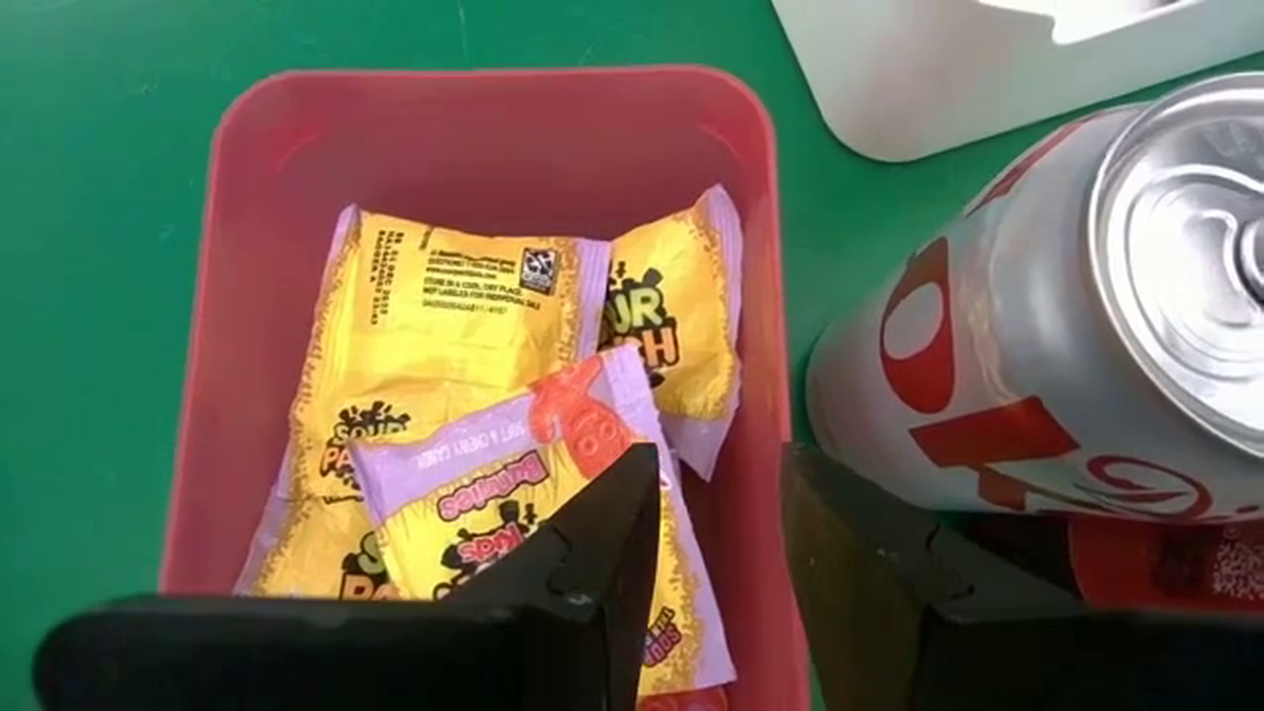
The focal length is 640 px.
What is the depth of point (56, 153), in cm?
21.8
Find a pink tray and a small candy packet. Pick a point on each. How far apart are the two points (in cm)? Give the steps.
Pink tray: at (484, 151), depth ≈ 16.4 cm
Small candy packet: at (674, 297), depth ≈ 16.5 cm
Gap across the image ≈ 6.2 cm
Depth gap = 16.5 - 16.4 = 0.1 cm
Total distance = √(gap across the image² + depth gap²) = √(6.2² + 0.1²) = 6.2 cm
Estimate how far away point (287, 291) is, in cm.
15.7
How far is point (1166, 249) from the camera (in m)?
0.087
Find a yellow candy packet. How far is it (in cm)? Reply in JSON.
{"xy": [459, 313], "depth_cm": 16.2}
